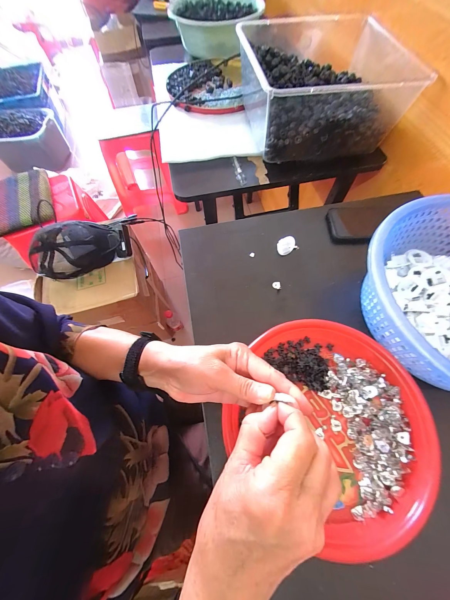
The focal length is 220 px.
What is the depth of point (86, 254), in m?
0.61
